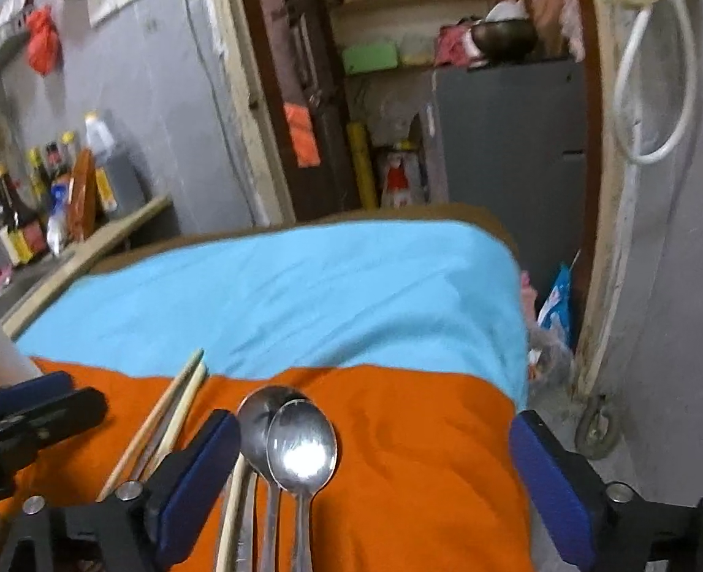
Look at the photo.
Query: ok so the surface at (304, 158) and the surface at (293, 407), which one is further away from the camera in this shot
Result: Looks like the surface at (304, 158).
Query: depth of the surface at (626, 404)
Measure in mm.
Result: Close to 783 mm.
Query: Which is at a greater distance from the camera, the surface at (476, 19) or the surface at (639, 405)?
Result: The surface at (476, 19) is further away.
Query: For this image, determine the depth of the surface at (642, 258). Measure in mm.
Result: Maybe 638 mm.
